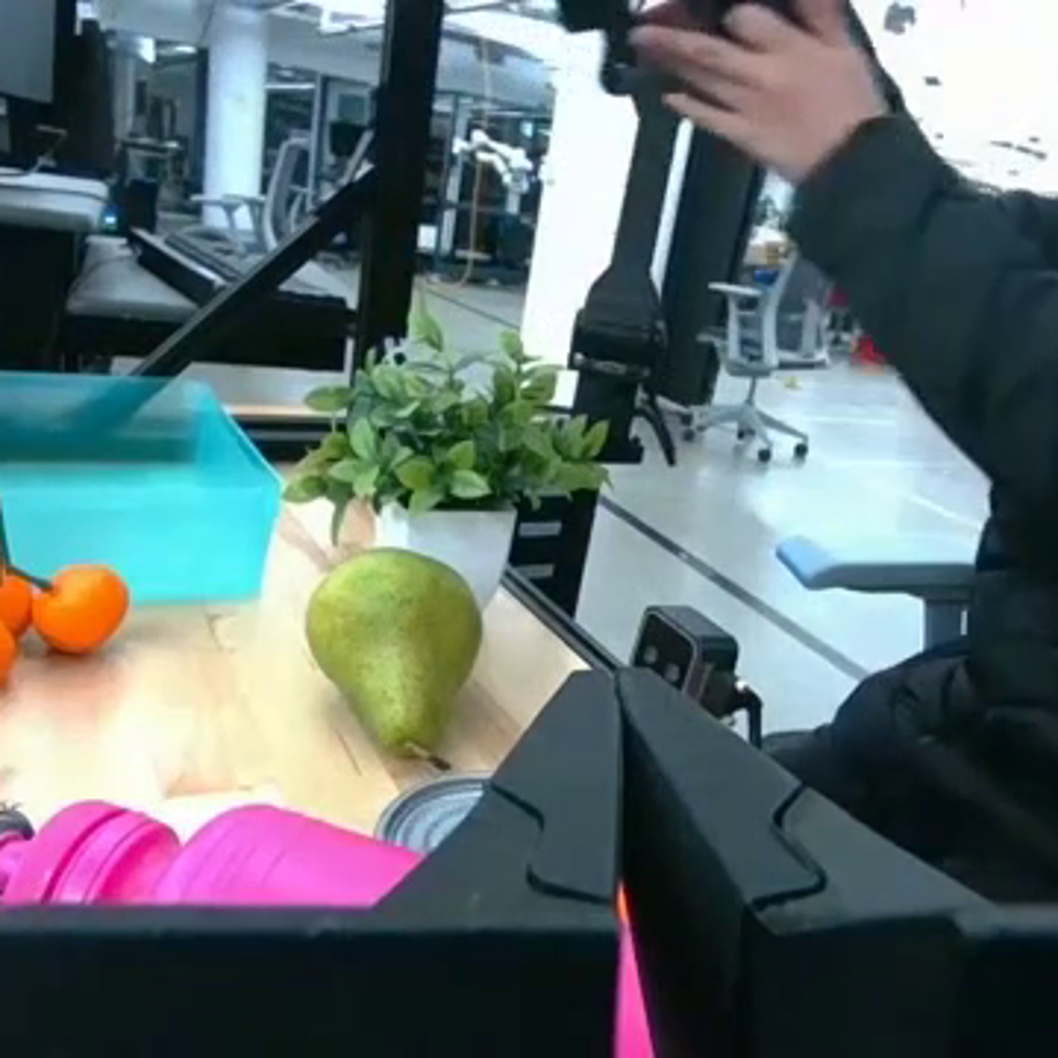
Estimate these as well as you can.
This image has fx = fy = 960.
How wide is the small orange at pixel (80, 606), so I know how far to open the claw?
About 4.3 cm

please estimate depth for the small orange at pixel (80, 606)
About 43.6 cm

